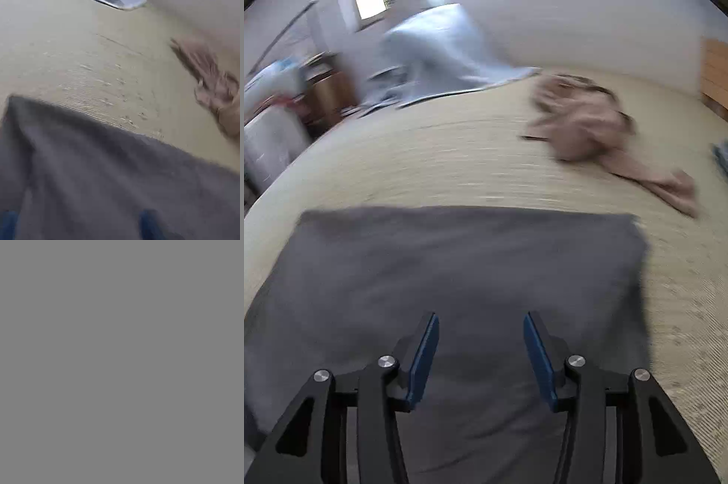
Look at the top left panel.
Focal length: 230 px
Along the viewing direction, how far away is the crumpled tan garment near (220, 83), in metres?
0.517 m.
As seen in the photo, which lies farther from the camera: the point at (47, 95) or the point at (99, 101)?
The point at (99, 101).
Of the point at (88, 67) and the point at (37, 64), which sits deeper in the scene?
The point at (88, 67).
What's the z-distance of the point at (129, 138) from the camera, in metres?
0.225 m.
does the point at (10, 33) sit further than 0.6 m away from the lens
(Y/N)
N.
